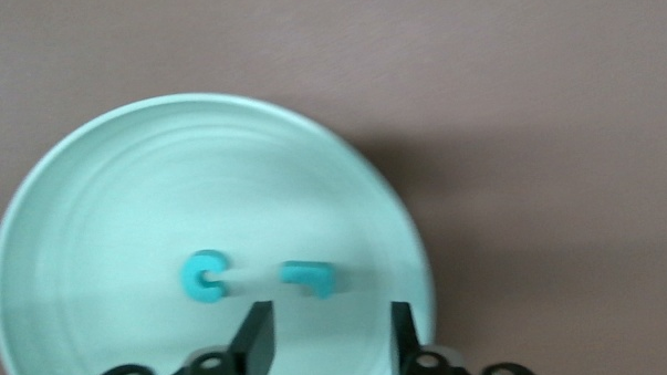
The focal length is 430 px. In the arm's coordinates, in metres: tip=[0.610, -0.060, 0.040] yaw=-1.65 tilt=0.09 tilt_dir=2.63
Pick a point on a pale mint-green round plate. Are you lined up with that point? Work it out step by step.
Pale mint-green round plate: at (132, 180)
Going straight down, the gripper lands at: (338, 280)
Offset right in the image: about -0.095 m
Offset up in the image: about 0.049 m
Image right, in the arm's axes = (cos(yaw), sin(yaw)) = (cos(-1.65), sin(-1.65)) = (-0.079, -0.997)
Image up, in the arm's axes = (-sin(yaw), cos(yaw)) = (0.997, -0.079)
Move = offset right * image right + offset up * image up = -0.095 * (-0.079, -0.997) + 0.049 * (0.997, -0.079) = (0.056, 0.091) m
New position = tip + move = (0.610, -0.060) + (0.056, 0.091) = (0.666, 0.031) m
Length of the move = sqrt(0.056^2 + 0.091^2) = 0.107 m
Lined up (within 0.02 m)? 0.107 >= 0.02, so no
